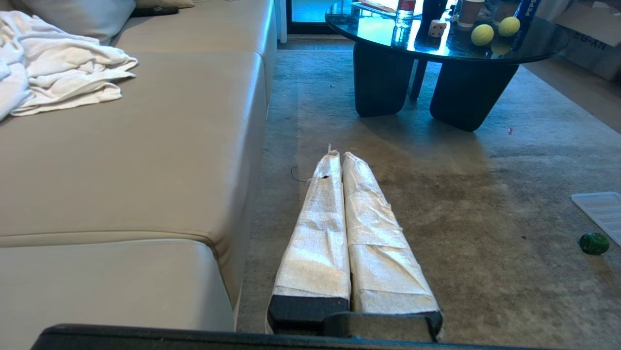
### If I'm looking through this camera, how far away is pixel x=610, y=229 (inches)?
I'd estimate 39.9 inches.

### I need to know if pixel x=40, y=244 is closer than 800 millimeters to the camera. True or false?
true

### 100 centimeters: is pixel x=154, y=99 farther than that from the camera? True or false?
false

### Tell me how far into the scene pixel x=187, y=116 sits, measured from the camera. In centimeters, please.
I'd say 66.4 centimeters.

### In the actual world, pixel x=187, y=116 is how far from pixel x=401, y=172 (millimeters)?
Estimated: 834 millimeters.

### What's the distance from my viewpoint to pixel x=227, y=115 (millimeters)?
Estimated at 682 millimeters.

